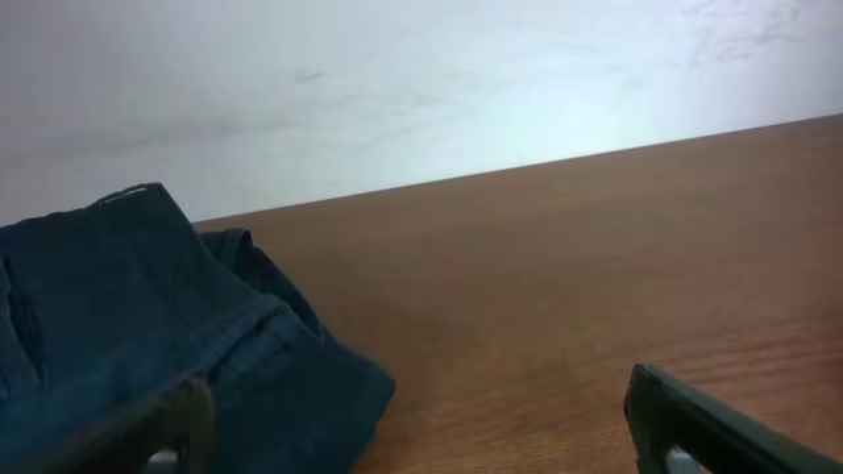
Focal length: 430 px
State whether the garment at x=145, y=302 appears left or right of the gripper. left
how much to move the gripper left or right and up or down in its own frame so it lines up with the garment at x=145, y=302 left by 14.6 centimeters, down by 5.7 centimeters
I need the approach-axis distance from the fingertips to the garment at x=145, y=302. 11.5 centimeters
